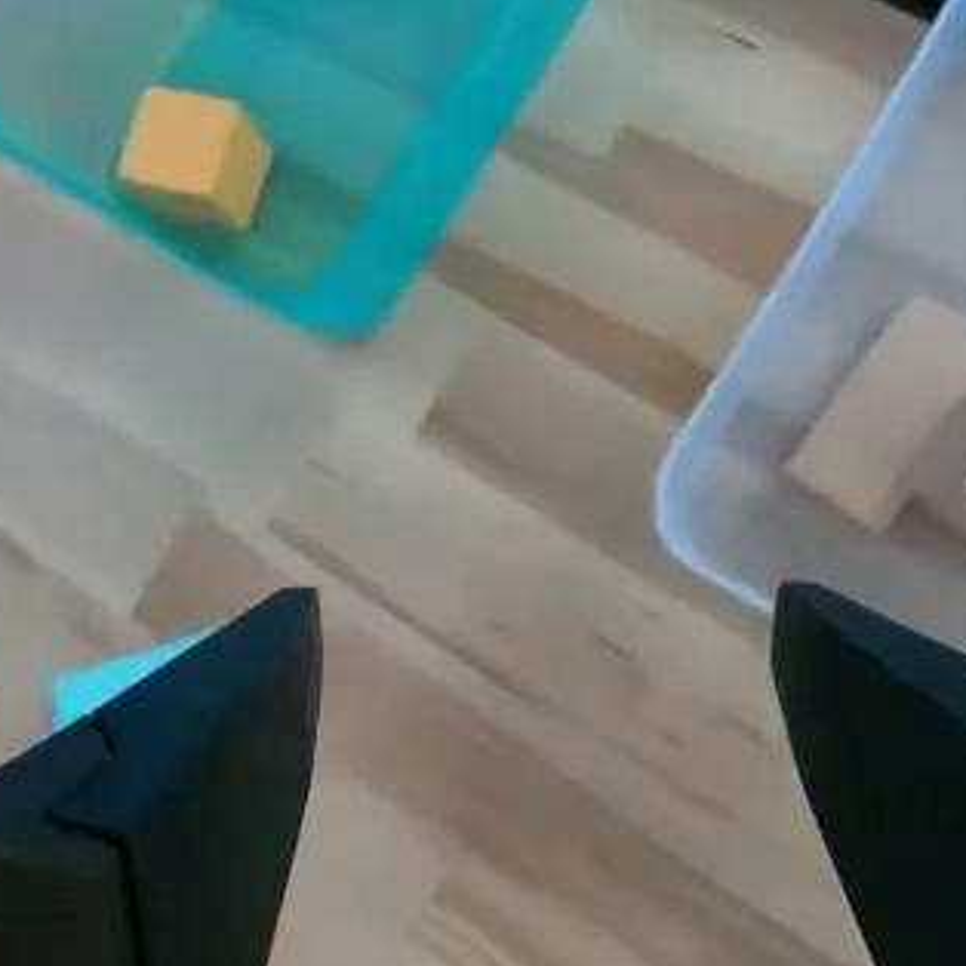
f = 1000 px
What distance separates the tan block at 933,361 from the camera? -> approx. 26.8 cm
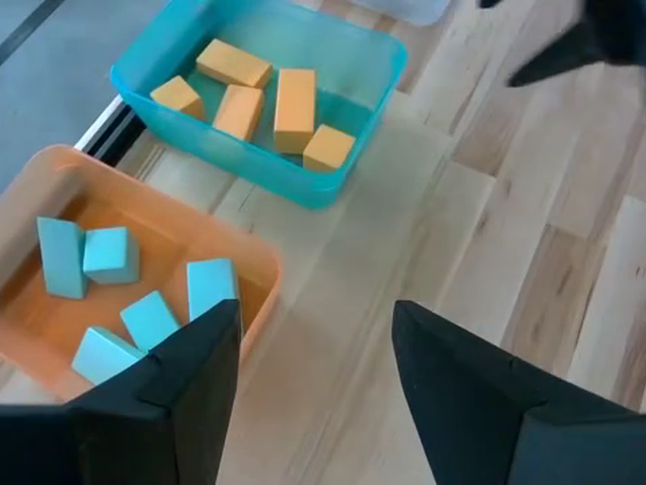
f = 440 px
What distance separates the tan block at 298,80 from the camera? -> approx. 34.0 cm
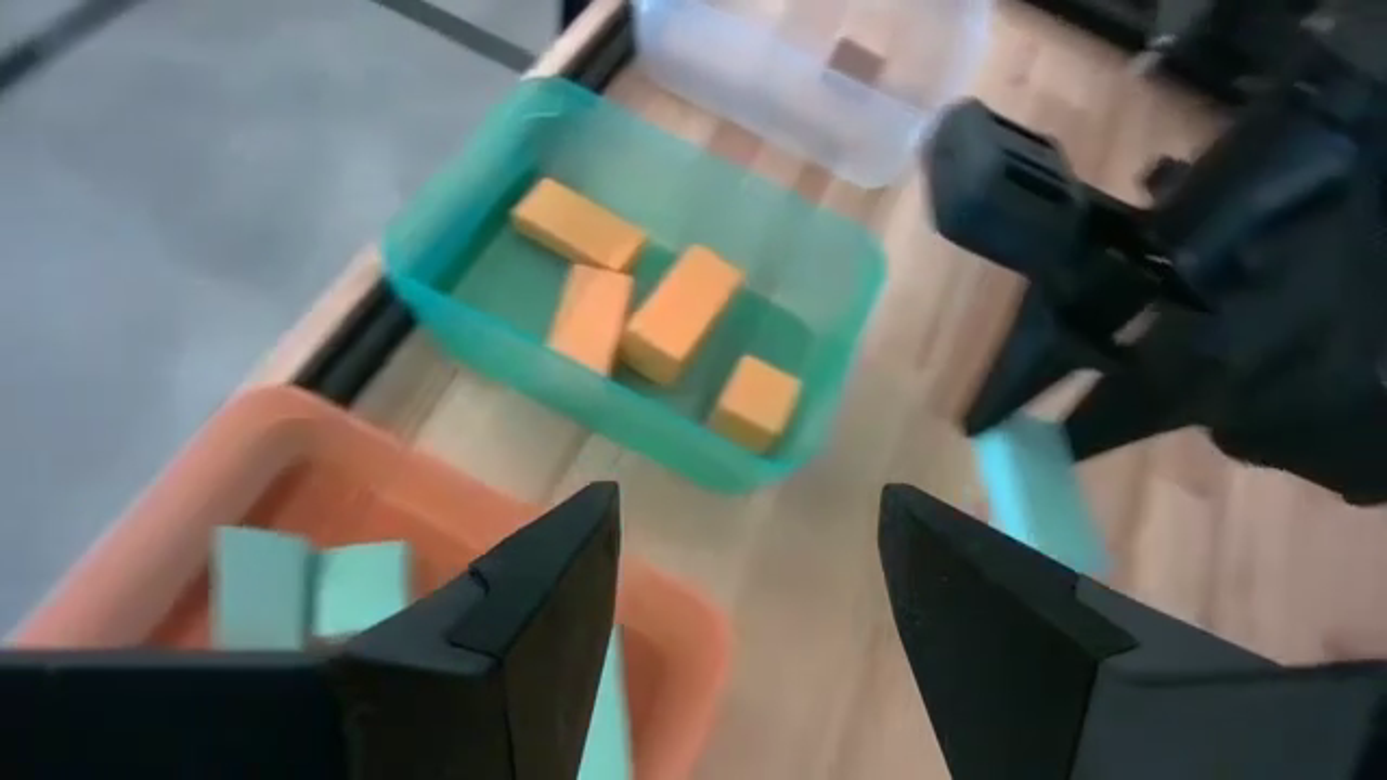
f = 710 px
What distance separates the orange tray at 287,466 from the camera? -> approx. 27.2 cm
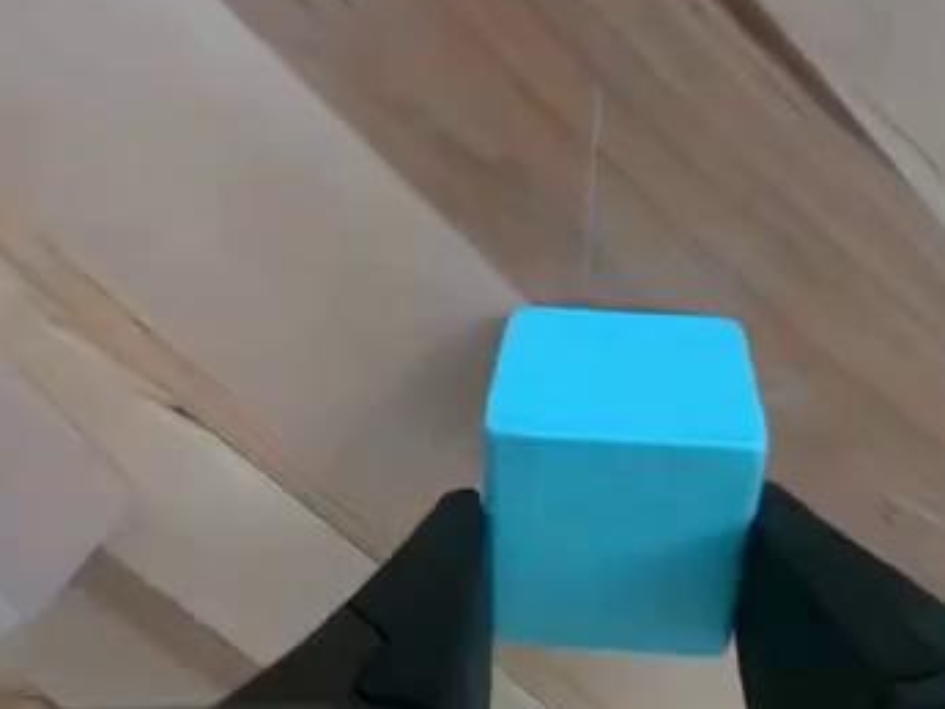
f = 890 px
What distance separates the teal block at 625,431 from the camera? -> approx. 9.2 cm
